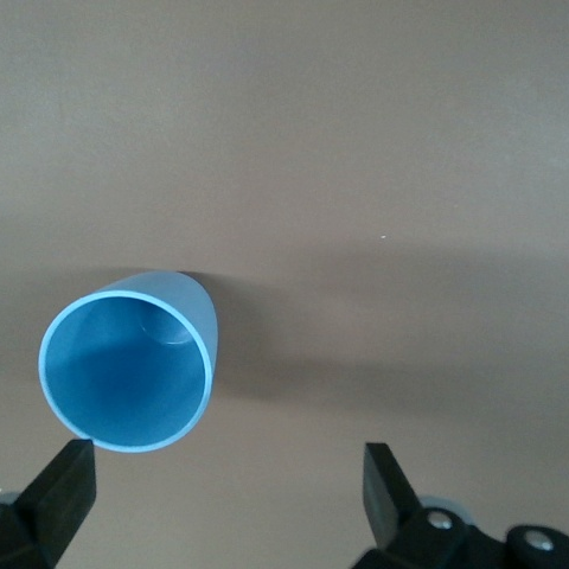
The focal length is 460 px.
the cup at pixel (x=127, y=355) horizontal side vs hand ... left
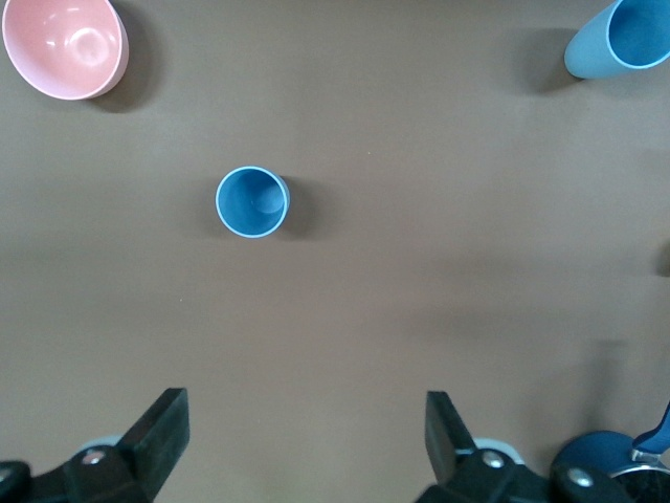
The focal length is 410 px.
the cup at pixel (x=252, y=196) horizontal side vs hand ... left
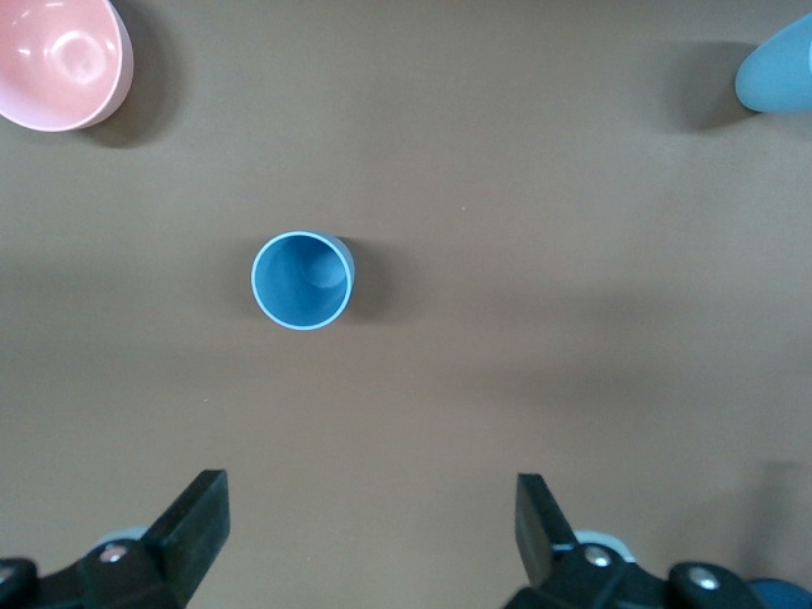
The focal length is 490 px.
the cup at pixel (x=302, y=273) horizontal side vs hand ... left
